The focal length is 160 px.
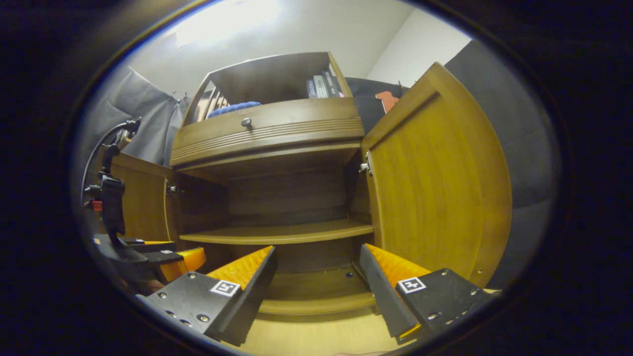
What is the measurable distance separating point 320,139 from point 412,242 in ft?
0.974

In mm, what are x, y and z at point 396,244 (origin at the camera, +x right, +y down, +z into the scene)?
(145, 129, 244)

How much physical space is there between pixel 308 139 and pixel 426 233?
0.306m

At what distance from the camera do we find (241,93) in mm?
661

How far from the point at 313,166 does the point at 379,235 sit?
0.368 metres

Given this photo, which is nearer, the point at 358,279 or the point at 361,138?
the point at 361,138

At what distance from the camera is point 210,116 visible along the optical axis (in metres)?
0.368

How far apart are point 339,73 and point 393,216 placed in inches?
21.74

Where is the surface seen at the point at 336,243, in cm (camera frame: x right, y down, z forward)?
(8.7, 31.7, 67.0)

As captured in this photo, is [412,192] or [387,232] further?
[387,232]

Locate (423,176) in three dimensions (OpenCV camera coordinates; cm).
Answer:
(13.7, -0.7, 17.3)

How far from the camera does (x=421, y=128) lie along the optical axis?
0.157 meters

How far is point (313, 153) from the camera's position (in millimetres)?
372

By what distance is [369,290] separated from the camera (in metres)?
0.394

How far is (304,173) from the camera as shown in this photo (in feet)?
2.250

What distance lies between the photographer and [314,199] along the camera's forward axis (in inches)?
26.92

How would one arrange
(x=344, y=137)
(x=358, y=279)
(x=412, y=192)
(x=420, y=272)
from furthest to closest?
(x=358, y=279) → (x=344, y=137) → (x=412, y=192) → (x=420, y=272)

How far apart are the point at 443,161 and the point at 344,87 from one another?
418mm

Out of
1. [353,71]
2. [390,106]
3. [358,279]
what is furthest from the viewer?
[353,71]

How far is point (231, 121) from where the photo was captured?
34.3cm

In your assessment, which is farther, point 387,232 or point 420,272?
point 387,232

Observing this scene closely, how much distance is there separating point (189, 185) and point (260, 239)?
0.316 m

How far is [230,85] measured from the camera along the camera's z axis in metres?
0.582
